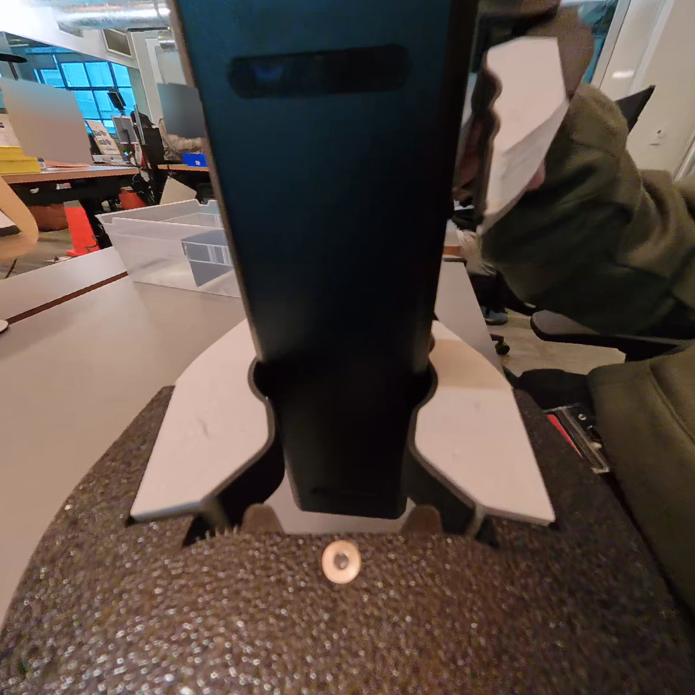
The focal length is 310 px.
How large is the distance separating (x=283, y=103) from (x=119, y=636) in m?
0.084

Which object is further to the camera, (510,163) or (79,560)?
(510,163)

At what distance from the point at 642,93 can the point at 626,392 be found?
1.021m

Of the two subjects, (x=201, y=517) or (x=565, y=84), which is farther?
(x=565, y=84)

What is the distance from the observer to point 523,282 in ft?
1.080

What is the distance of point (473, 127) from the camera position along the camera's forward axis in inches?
6.72

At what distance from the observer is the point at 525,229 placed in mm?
264

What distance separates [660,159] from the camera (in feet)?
9.741

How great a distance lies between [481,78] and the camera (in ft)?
0.411

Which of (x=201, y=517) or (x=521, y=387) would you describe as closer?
(x=201, y=517)

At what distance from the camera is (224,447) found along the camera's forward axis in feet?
0.234

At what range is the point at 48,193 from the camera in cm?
155.0

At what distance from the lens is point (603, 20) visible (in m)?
3.923

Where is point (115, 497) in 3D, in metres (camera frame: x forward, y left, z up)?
(0.061, 0.046, -0.029)

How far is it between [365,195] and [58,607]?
85 millimetres

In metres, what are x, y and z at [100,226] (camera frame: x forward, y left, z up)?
(2.025, 1.616, 0.788)

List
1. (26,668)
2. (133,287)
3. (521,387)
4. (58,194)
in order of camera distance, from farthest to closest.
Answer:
1. (58,194)
2. (133,287)
3. (521,387)
4. (26,668)

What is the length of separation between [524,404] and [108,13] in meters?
8.104

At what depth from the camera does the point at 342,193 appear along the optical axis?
62mm

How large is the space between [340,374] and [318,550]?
45 millimetres

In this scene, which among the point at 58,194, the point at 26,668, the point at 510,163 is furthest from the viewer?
the point at 58,194

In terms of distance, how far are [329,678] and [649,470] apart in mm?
289

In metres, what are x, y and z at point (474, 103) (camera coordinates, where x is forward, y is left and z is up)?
(0.135, -0.054, 0.105)
